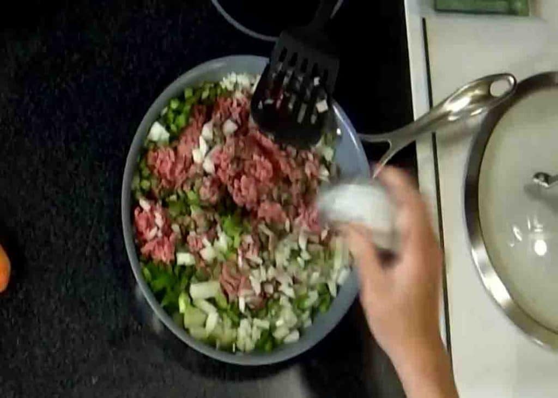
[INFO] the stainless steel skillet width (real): 0.28 m
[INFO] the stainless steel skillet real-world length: 0.43 m
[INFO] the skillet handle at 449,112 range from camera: 1.46 m
